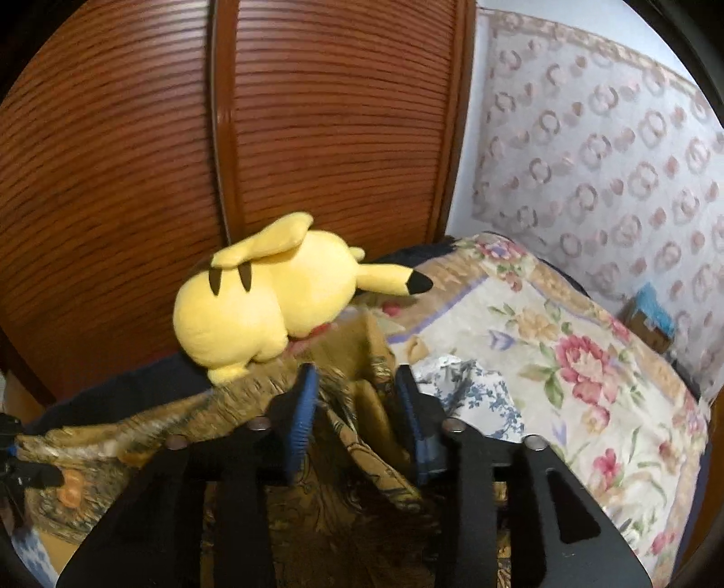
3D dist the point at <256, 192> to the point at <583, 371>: 93.6 cm
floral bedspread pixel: <588, 362>
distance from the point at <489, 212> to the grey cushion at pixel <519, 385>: not found
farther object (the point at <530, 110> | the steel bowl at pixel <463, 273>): steel bowl not visible
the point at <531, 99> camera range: 105.6 cm
